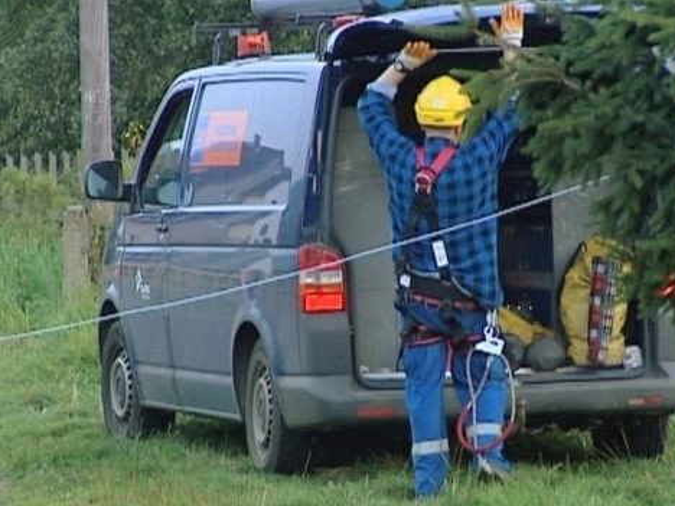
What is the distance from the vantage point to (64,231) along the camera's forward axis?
33286 millimetres

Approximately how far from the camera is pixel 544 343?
19.7 meters

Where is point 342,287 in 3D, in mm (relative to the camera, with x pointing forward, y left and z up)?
(18752, -22, -151)

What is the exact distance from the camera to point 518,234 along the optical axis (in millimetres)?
20598

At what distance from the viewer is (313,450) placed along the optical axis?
65.5 ft

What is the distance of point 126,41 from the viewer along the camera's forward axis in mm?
51540

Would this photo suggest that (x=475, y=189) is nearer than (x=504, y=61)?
No

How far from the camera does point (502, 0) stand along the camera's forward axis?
533 inches

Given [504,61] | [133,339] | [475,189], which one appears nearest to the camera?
[504,61]

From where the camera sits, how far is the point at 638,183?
1142cm

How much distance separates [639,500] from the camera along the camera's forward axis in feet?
57.2

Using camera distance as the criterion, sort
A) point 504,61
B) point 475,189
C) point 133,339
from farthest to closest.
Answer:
point 133,339 > point 475,189 > point 504,61

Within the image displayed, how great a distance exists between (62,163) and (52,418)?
55.7ft

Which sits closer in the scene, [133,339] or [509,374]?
[509,374]

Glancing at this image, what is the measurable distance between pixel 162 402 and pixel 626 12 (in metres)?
11.6

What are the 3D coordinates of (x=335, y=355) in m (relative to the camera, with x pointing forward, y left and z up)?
(18.71, 0.01, -0.44)

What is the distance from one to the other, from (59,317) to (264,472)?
37.3ft

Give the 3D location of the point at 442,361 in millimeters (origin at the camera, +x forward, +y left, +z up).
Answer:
(18059, -438, -454)

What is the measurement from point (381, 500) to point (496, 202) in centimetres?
153

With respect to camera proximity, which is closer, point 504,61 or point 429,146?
point 504,61

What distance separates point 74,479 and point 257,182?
176 cm

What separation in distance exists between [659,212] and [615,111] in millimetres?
374

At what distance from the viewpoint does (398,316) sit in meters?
19.1
